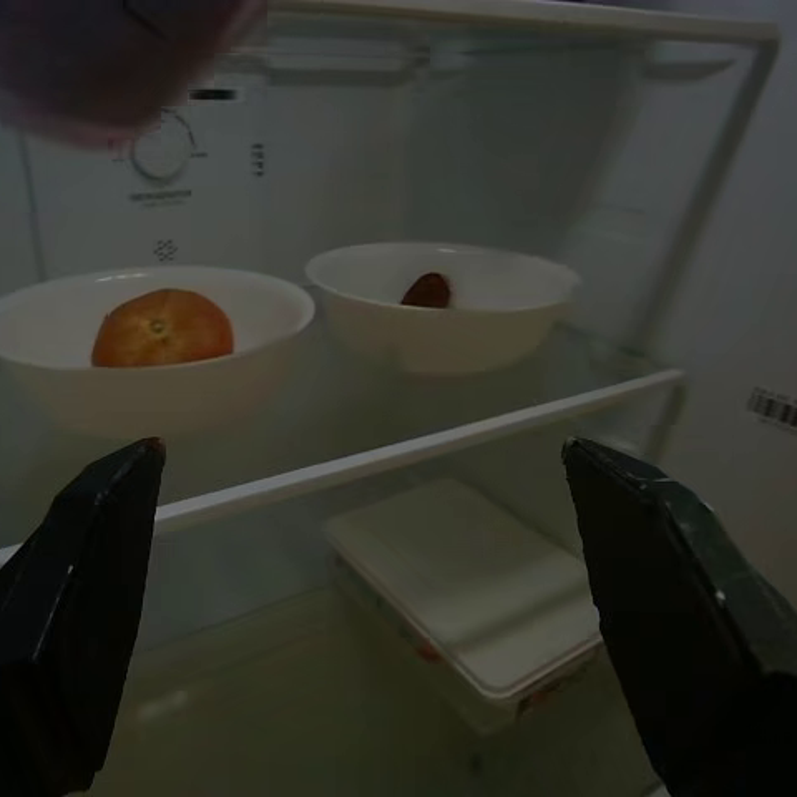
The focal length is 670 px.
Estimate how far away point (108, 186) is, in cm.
42.1
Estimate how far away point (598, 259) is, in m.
0.401
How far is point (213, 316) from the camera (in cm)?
28.9
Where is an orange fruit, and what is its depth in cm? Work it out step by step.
Position in the image: (163, 326)
Edges: (99, 333), (229, 321)
Span in pixels = sqrt((229 - 99)**2 + (333 - 321)**2) = 131 px
True span ~ 5.5 cm
Depth = focal length * true span / span in pixels = 670 * 5.5 / 131 = 28.1 cm
